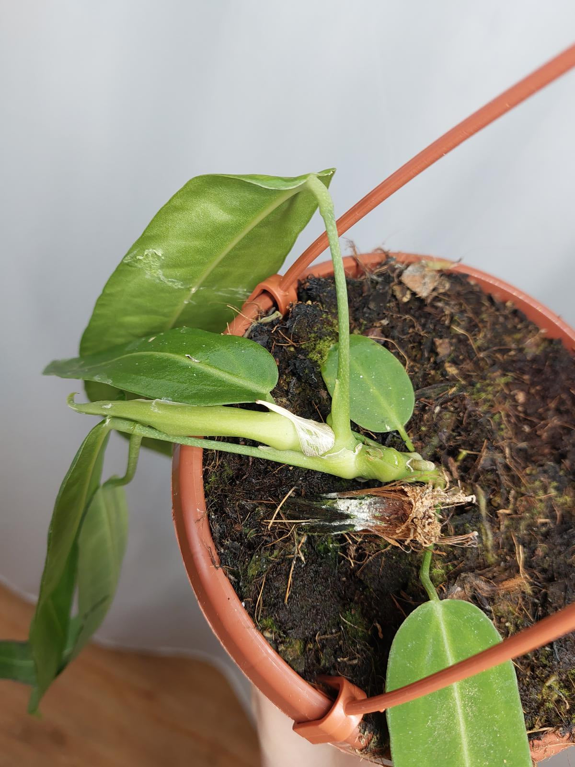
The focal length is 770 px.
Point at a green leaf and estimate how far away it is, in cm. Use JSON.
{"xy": [63, 559], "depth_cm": 25.7}
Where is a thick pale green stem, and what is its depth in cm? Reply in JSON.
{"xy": [327, 462], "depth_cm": 24.5}
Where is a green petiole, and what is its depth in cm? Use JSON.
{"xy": [342, 318], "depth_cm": 23.0}
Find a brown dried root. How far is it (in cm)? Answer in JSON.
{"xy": [386, 514], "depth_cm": 25.0}
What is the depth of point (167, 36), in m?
0.30
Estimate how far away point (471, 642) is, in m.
0.23
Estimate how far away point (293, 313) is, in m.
0.28
